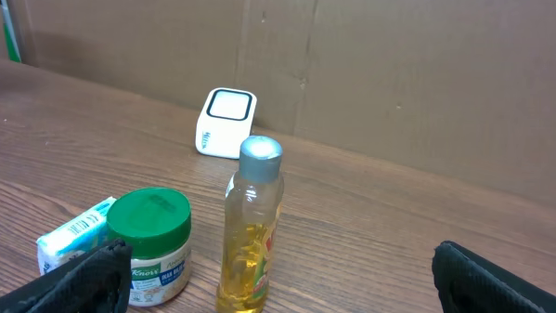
Please estimate how far the bottle seen at [256, 186] lies ahead of the gripper tips along its pointing axis.
(a) 4.4 inches
(b) 2.7 inches
Answer: (a) 4.4 inches
Lateral offset, tool tip to the bottle seen at [256, 186]?
(a) left 1.0 inches
(b) right 1.0 inches
Answer: (a) left 1.0 inches
